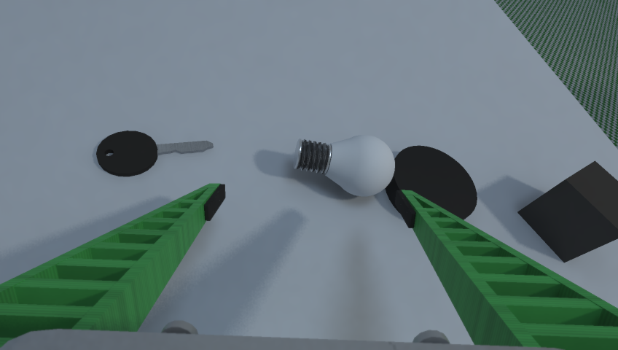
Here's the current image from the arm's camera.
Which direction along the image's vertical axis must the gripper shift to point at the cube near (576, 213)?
down
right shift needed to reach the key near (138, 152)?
no
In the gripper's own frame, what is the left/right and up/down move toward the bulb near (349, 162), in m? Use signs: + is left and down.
-0.019, -0.005
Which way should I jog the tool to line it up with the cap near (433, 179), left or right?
right
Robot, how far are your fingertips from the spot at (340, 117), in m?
0.099
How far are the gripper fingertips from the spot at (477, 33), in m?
0.315
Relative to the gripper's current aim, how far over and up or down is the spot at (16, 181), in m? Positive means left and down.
0.131, -0.002
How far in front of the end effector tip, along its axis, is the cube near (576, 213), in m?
0.040
